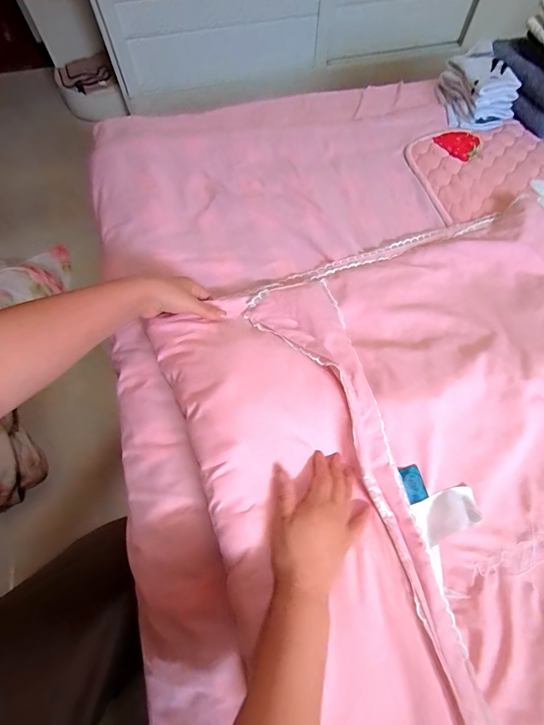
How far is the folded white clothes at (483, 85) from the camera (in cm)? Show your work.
Opposite edges: (448, 123), (521, 83)
True span ≈ 18.4 cm
Span in pixels = √((521 − 448)² + (123 − 83)²) = 83 px
Focal length ≈ 340 px
Distance from the camera = focal length × true span / span in pixels = 340 × 18.4 / 83 = 75.4 cm
